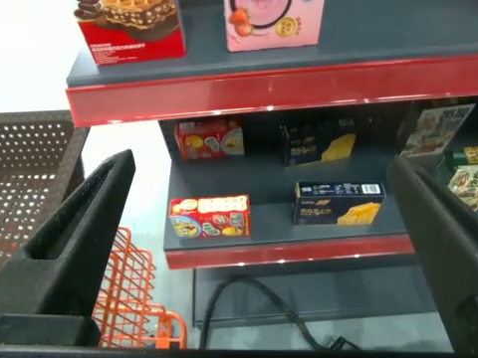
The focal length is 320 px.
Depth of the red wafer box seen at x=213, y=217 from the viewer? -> 644mm
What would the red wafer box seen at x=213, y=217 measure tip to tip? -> 159mm
